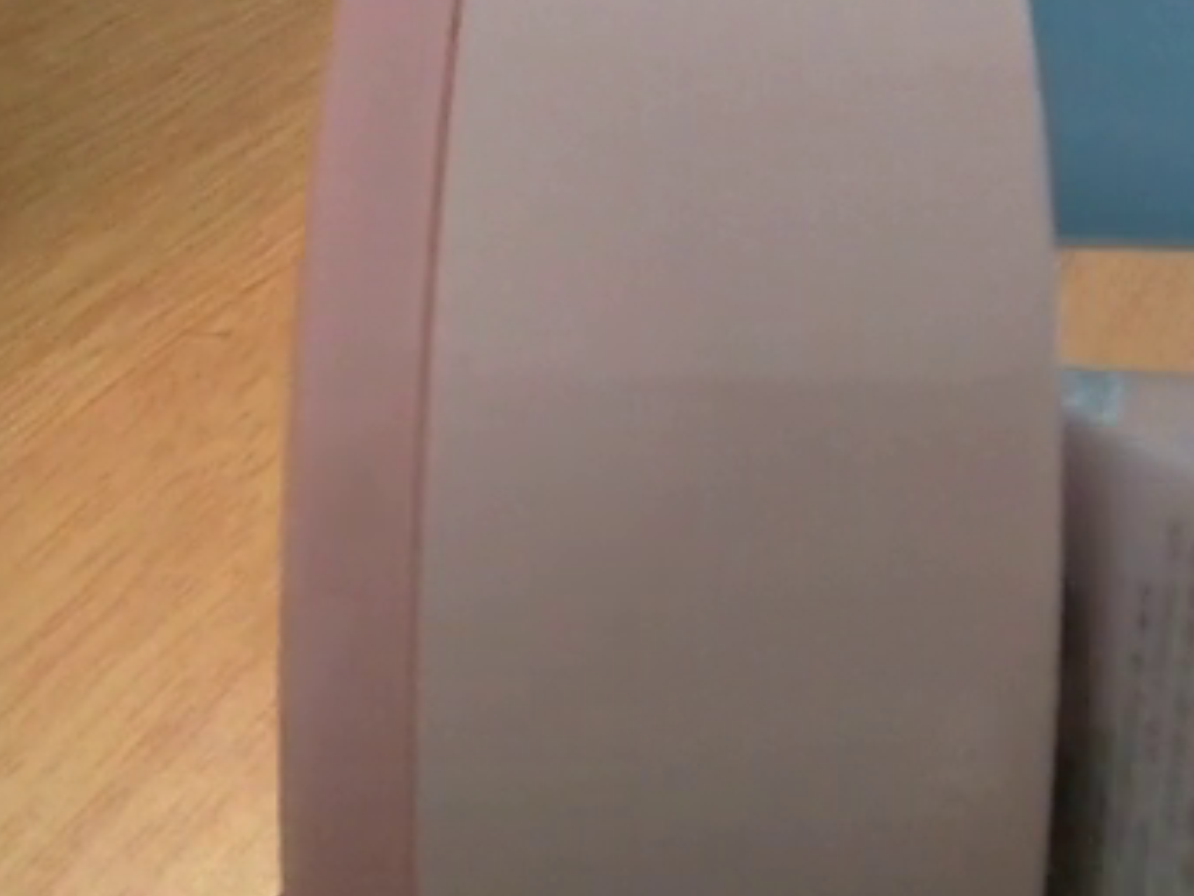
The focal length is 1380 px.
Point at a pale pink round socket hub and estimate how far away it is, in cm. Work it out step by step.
Location: (667, 761)
Endpoints: (291, 495), (1058, 511)
Span in the image = √((1058 - 291)² + (511 - 495)²) = 767 px
Physical span ≈ 3.1 cm
Distance = focal length × physical span / span in the image = 1380 × 3.1 / 767 = 5.6 cm
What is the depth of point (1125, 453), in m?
0.053
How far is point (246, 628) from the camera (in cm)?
22.9
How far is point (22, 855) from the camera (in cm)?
20.0
